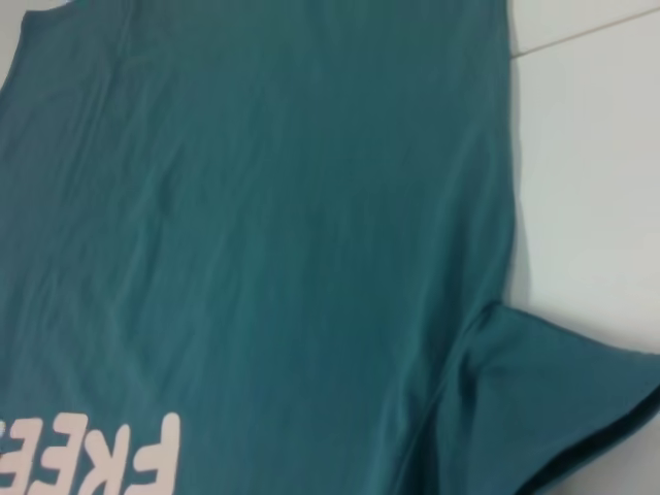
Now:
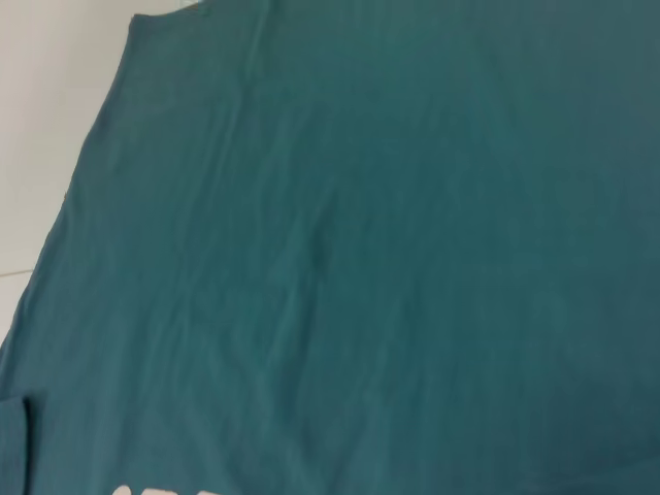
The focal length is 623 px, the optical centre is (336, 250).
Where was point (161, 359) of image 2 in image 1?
[33, 309]
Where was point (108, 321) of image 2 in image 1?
out of view
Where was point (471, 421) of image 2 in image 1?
[270, 314]
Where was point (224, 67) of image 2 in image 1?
[98, 49]
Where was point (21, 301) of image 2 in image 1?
out of view
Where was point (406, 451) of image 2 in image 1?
[220, 348]
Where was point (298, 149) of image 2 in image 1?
[154, 111]
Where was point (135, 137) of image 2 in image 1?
[22, 121]
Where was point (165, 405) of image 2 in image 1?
[35, 348]
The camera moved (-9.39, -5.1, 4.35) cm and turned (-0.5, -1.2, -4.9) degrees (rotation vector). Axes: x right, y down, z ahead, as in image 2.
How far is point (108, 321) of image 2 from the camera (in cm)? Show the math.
In image 1: out of view, so can't triangulate
Estimated depth ≈ 45.3 cm
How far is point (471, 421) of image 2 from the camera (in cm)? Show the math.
In image 1: (270, 314)
Lens distortion: small
Without the rotation = (270, 314) rotated by (0.5, 1.2, 4.9) degrees = (278, 303)
Disparity in x = 278 - 471 = -193 px
Pixels from centre = 278 - 336 = -58 px
Depth = (focal length * move right - pixels from centre * move ahead) / disparity = (623 * (-9.39) - (-58) * 4.35) / (-193) = (-5849.97 - (-252.3)) / (-193) = -5597.67 / (-193) = 29.0 cm
